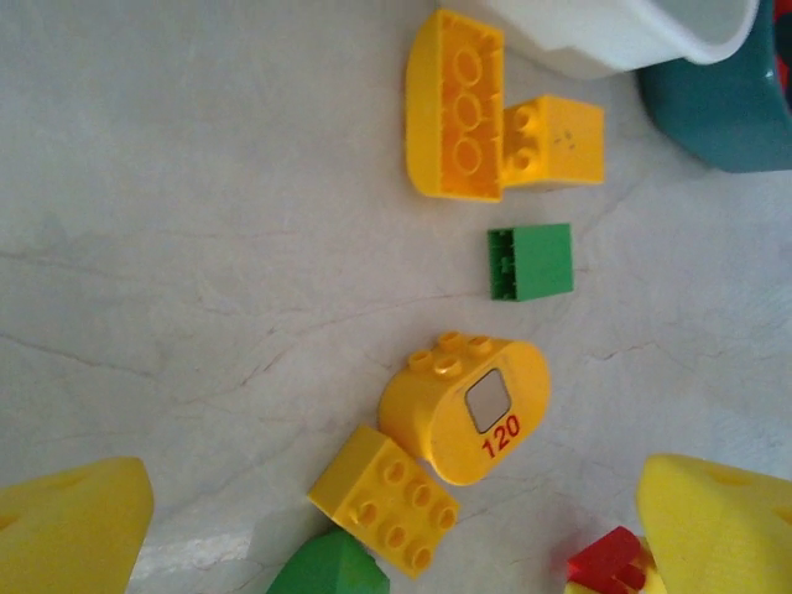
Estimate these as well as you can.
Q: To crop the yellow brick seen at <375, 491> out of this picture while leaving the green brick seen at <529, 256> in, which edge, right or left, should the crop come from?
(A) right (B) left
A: B
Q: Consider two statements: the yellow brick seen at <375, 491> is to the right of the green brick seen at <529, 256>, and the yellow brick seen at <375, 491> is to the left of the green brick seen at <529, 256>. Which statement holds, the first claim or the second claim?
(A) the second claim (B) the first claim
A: A
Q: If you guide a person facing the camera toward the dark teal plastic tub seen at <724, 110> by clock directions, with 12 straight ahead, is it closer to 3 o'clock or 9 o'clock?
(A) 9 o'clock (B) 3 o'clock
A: A
